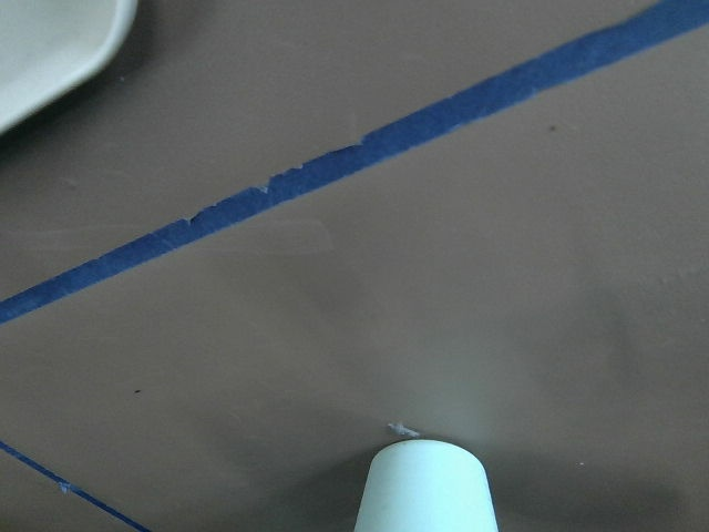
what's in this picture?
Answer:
a dull grey-brown surface with strips of tape across it, a pale tapered object at the bottom edge and part of a white rounded object in the top left corner.
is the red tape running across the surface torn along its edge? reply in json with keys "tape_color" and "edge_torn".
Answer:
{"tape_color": "blue, not red", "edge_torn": true}
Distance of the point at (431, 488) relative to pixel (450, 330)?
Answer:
About 7.9 centimeters.
